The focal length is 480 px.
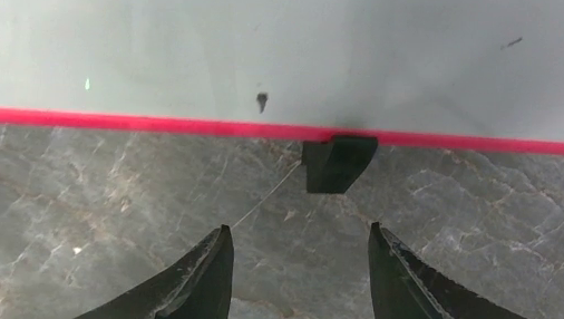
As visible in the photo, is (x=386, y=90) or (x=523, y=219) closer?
(x=386, y=90)

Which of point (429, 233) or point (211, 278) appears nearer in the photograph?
point (211, 278)

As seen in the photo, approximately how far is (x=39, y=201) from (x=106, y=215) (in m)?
0.022

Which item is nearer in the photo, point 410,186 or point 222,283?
point 222,283

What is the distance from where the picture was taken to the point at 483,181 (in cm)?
17.9

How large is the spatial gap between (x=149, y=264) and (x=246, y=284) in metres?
0.037

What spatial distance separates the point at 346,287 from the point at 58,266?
106 millimetres

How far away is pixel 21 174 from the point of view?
0.527 feet

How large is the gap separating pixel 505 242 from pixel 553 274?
3.1cm

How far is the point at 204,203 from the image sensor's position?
17.0 cm

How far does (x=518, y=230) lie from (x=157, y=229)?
0.140 meters

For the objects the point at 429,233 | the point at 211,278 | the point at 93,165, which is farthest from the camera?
the point at 429,233

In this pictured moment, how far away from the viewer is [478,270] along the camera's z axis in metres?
0.192

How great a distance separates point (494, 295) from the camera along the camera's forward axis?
19.7 cm

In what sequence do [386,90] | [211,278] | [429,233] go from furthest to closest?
[429,233] → [386,90] → [211,278]

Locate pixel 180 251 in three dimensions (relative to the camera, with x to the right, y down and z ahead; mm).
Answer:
(-37, 33, 175)

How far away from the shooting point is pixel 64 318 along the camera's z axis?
17.9cm

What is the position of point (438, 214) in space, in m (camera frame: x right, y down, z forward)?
(0.060, 0.021, 0.182)

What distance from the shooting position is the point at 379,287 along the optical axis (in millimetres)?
120

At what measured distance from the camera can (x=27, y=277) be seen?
17.3 centimetres

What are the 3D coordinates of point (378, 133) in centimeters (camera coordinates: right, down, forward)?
(3.0, -0.8, 14.8)

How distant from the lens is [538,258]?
0.634 ft

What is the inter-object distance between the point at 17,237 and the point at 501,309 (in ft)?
0.509
